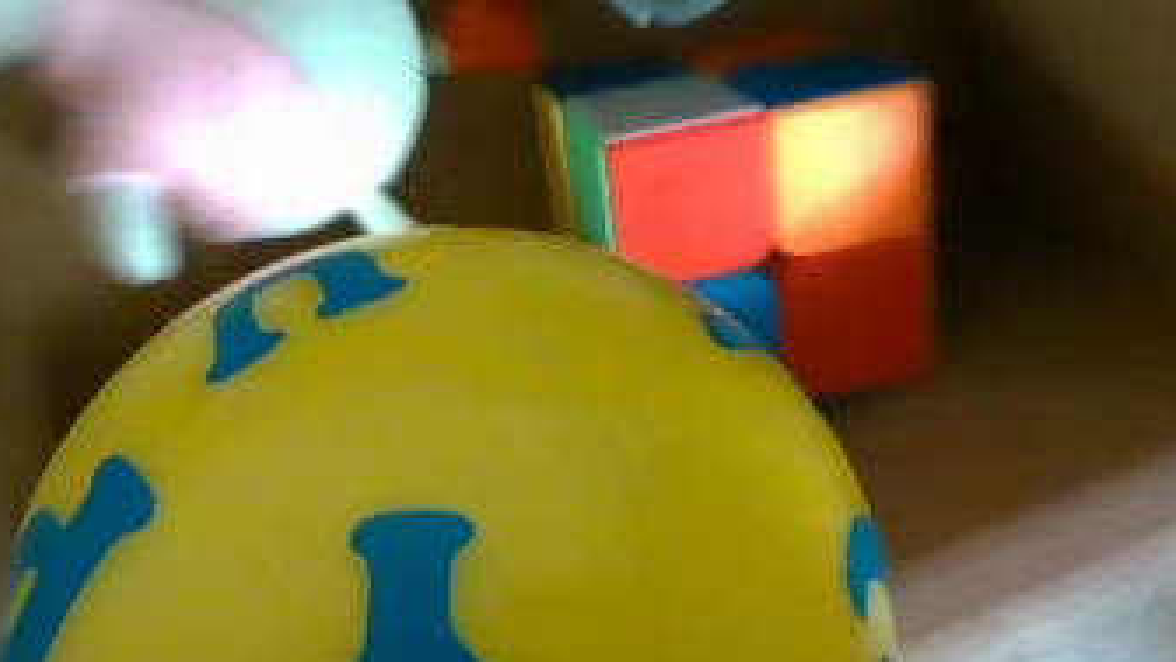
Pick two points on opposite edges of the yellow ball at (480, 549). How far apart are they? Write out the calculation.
True size ~ 5.0 cm
Edges: (19, 549), (876, 549)
Apparent size = 876 - 19 = 857 px
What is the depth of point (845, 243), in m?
0.17
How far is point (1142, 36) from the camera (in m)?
0.16
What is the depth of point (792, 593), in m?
0.06
